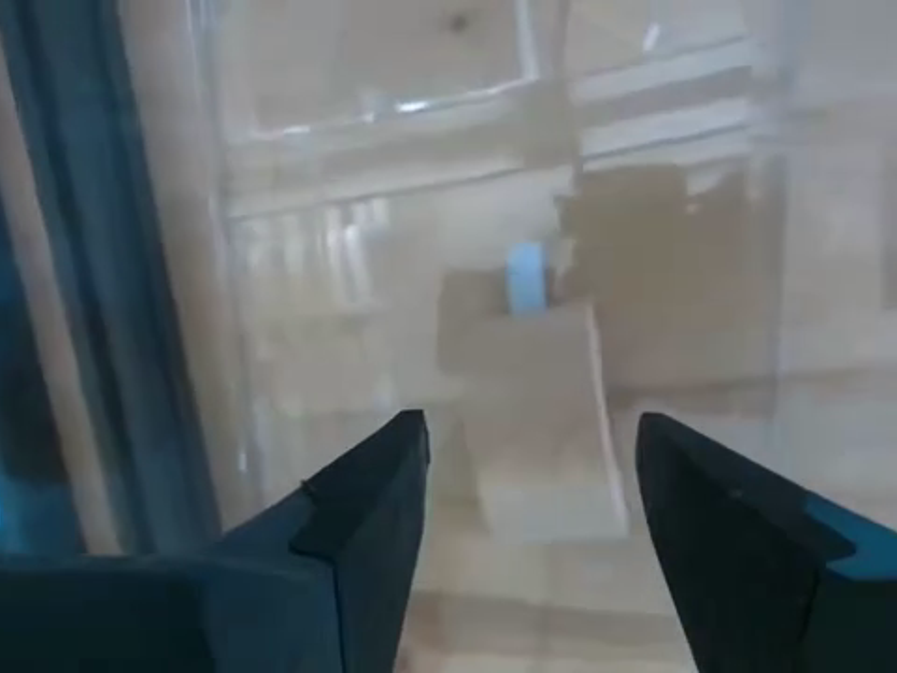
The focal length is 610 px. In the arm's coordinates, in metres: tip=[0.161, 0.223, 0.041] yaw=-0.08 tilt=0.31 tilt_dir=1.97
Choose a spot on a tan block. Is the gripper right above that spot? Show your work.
Tan block: pixel (546, 415)
Where the gripper would land: (540, 401)
Error right in the picture ≈ 0.001 m
Error up in the picture ≈ -0.004 m
Picture right, in the arm's axes = (cos(yaw), sin(yaw)) = (cos(-0.08), sin(-0.08)) = (0.997, -0.080)
Picture up, in the arm's axes = (-sin(yaw), cos(yaw)) = (0.080, 0.997)
Move = error right × picture right + error up × picture up = 0.001 × (0.997, -0.080) + (-0.004) × (0.080, 0.997) = (0.001, -0.004) m
Target = tip + move = (0.161, 0.223) + (0.001, -0.004) = (0.162, 0.219) m
Distance to move = √(0.001² + (-0.004)²) = 0.004 m
Lined up (within 0.02 m)? 0.004 < 0.02, so yes
